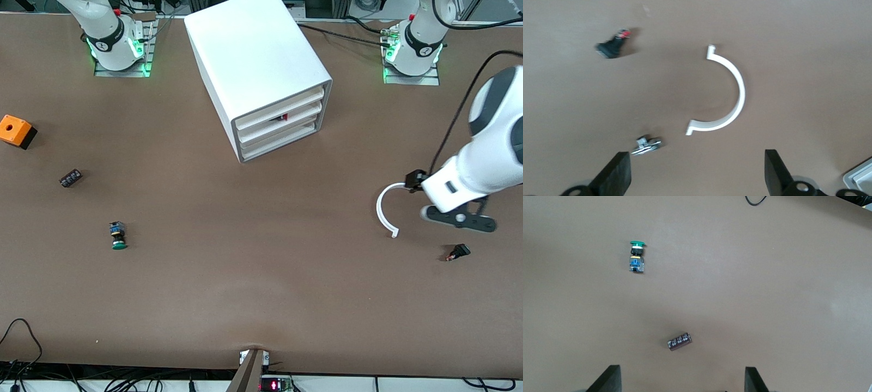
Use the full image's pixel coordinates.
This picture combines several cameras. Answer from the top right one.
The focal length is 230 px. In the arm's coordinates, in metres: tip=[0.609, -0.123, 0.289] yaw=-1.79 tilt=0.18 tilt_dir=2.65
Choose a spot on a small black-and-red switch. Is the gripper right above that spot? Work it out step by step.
Small black-and-red switch: at (613, 46)
Going straight down, the gripper lands at: (715, 61)
Gap right in the image ≈ -0.187 m
Gap up in the image ≈ 0.037 m
Image right, in the arm's axes = (cos(yaw), sin(yaw)) = (cos(-1.79), sin(-1.79)) = (-0.217, -0.976)
Image up, in the arm's axes = (-sin(yaw), cos(yaw)) = (0.976, -0.217)
Move = gap right × image right + gap up × image up = -0.187 × (-0.217, -0.976) + 0.037 × (0.976, -0.217) = (0.077, 0.174) m
Goal = tip + move = (0.609, -0.123) + (0.077, 0.174) = (0.686, 0.051) m
Distance to move = √(0.077² + 0.174²) = 0.190 m
Lined up (within 0.02 m)? 0.190 ≥ 0.02, so no
